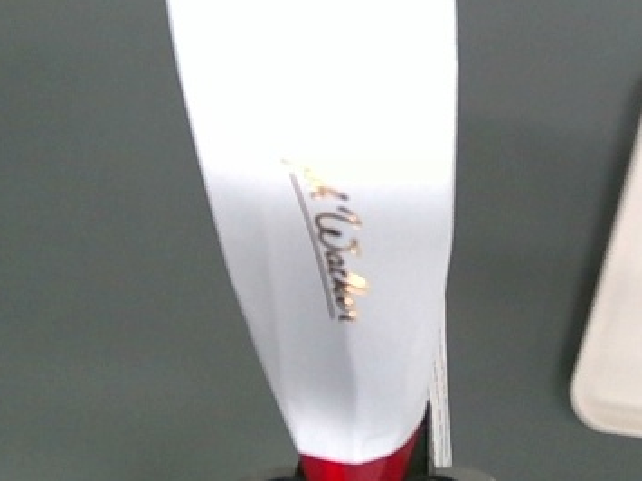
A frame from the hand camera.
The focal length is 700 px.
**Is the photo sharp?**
No, it's somewhat blurry, and the top of the white object is overexposed.

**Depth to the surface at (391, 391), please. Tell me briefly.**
The camera is 11.1 cm from the surface at (391, 391).

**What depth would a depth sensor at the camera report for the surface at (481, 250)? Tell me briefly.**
42.8 cm, roughly.

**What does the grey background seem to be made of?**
Unclear; a smooth, matte material

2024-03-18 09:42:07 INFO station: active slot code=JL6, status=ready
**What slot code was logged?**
JL6

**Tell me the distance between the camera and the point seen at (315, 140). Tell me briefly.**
The depth is 9.9 cm.

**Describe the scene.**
A white, tapered object with shiny gold script lettering fills the middle of the view, with something red at its lower end. It is seen against a plain dark grey surface. Part of a pale object with a rounded corner shows at the right edge.

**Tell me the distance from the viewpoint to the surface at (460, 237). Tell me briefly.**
Looks like 42.7 cm.

